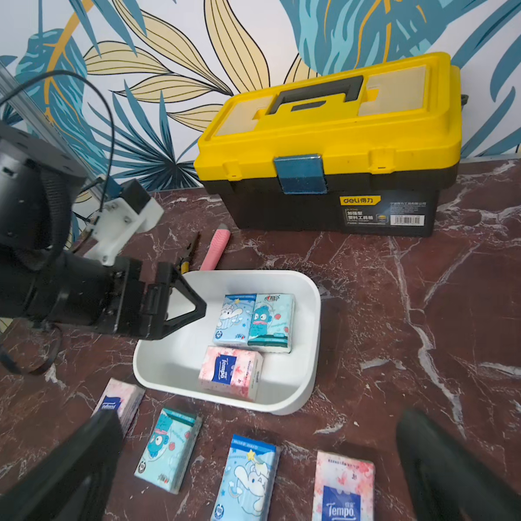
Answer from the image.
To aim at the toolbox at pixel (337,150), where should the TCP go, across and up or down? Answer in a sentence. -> Centering the claw on the toolbox at pixel (337,150) means moving it 0.096 metres right and 0.036 metres up.
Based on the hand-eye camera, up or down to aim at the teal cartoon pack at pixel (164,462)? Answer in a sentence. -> To be aimed dead at the teal cartoon pack at pixel (164,462), I should move in my camera view down.
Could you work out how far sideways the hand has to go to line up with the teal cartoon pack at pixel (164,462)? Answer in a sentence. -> Centering the tool tip on the teal cartoon pack at pixel (164,462) calls for a sideways translation of 0.108 metres left.
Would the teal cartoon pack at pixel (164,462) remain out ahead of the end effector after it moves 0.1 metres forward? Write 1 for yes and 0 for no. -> 1
